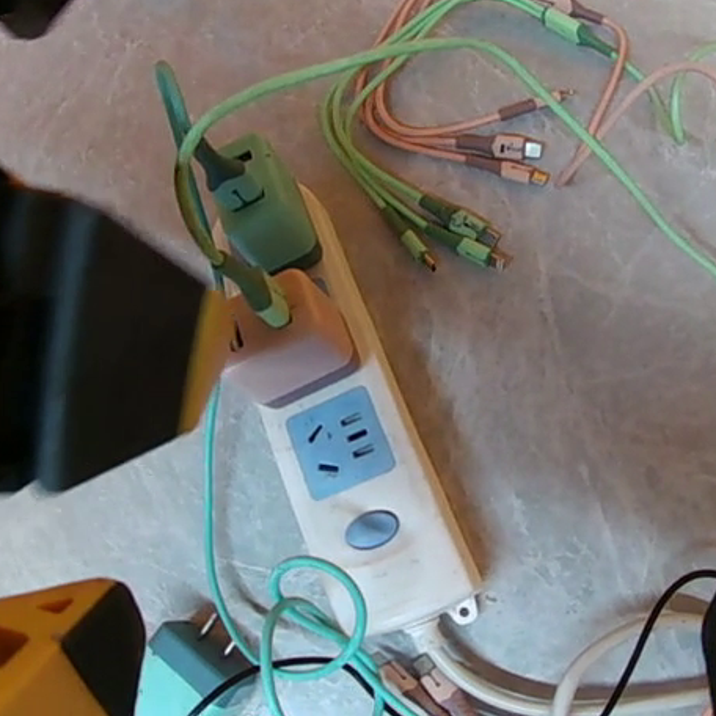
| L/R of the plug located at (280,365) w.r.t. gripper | left |
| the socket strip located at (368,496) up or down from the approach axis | down |
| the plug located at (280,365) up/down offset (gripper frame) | down 38 mm |
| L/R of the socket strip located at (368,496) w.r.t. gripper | left |
